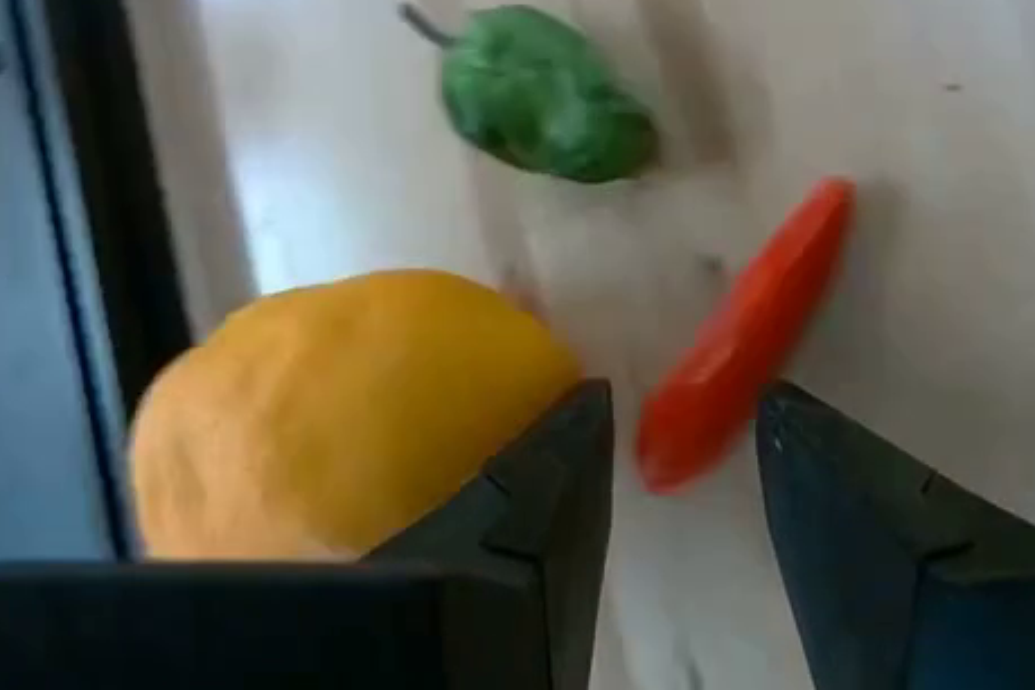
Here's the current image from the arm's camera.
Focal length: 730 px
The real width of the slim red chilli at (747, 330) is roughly 0.013 meters.
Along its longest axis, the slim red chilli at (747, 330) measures 0.055 meters.
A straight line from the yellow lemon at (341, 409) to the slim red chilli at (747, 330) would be 0.058 meters long.
